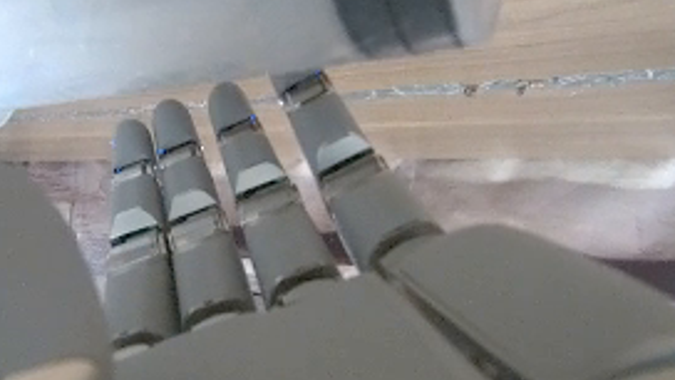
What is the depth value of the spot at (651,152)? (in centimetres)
51.9 centimetres
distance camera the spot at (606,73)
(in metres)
0.306 metres
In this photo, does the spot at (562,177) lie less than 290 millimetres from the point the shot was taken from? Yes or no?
no
